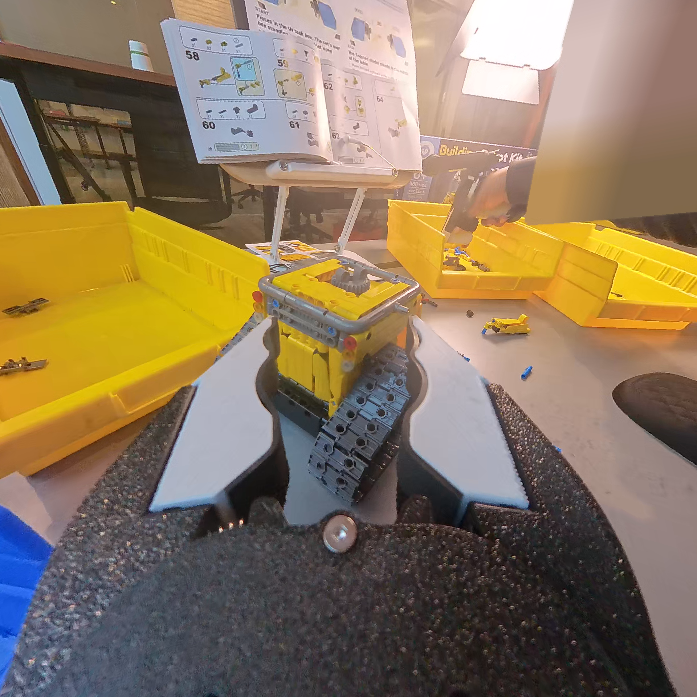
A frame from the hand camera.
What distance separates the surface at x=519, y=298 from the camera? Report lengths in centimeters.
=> About 51 cm.
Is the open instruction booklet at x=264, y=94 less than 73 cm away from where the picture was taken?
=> yes
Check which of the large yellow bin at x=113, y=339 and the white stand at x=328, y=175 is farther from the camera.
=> The white stand, it's more distant.
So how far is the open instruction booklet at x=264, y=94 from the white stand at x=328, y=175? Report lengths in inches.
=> It's about 4 in.
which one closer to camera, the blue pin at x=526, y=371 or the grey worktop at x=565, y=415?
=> That's the grey worktop.
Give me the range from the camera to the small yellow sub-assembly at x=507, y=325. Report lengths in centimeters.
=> About 40 cm from the camera.
